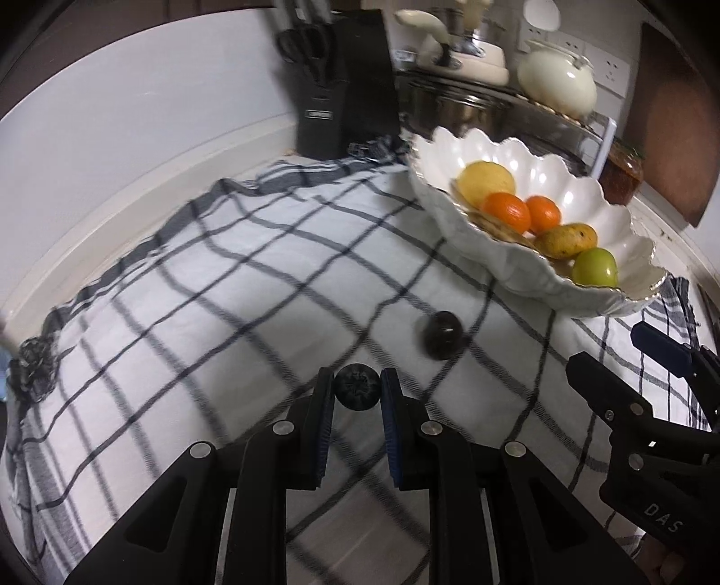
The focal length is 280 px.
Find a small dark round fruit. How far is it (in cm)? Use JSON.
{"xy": [356, 386], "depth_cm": 11.7}
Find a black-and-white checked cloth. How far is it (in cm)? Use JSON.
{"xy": [296, 271], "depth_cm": 21.3}
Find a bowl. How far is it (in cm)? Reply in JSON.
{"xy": [436, 161], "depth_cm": 25.8}
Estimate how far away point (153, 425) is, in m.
0.131
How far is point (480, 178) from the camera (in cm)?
23.0
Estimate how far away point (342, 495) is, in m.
0.116
